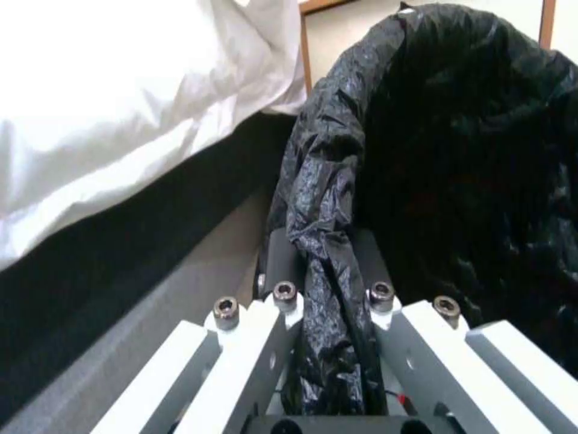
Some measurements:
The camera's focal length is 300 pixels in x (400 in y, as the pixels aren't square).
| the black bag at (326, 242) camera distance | 0.104 metres |
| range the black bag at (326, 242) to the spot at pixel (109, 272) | 0.349 metres |
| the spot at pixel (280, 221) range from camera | 0.135 metres |
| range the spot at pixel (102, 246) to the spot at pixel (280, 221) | 0.302 metres |
